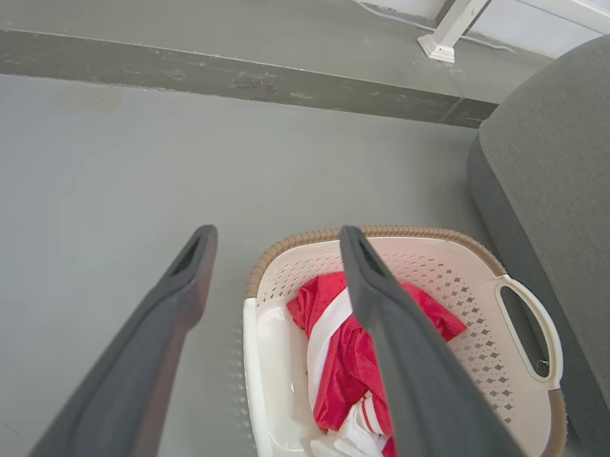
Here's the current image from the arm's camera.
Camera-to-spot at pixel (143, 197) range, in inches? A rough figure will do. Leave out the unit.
15

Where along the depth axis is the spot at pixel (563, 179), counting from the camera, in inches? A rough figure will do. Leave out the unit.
16

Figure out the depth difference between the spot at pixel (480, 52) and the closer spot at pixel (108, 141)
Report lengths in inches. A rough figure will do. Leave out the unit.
15

